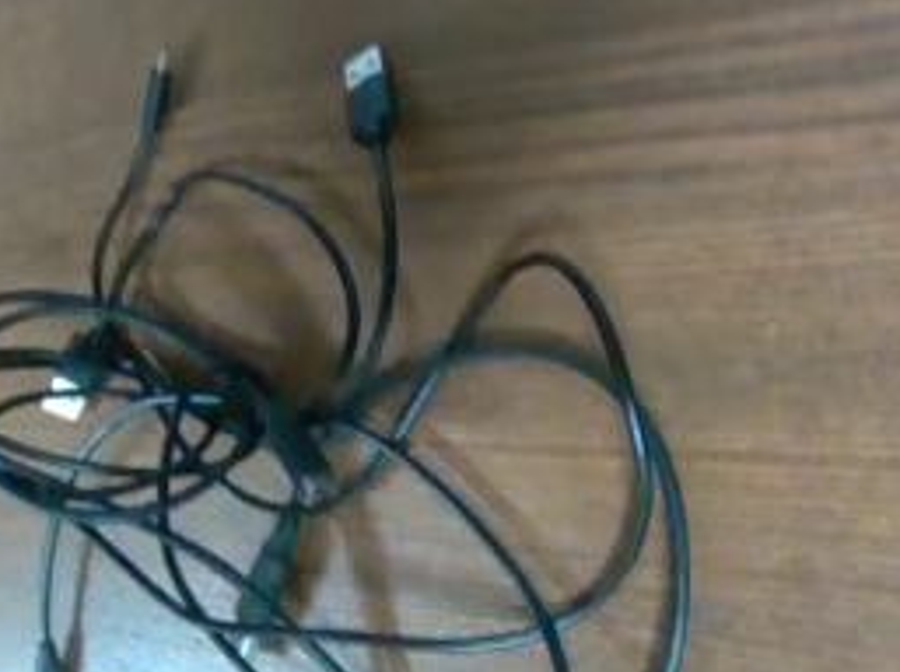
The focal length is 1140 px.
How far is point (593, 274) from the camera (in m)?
0.288
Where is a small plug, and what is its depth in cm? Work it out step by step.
Location: (372, 96)
Edge pixels: (366, 51), (376, 145)
Apparent size = √((376 − 366)² + (145 − 51)²) = 95 px
Real size ≈ 2.8 cm
Distance = focal length × real size / apparent size = 1140 × 2.8 / 95 = 33.6 cm
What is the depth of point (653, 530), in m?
0.276
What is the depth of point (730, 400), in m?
0.266
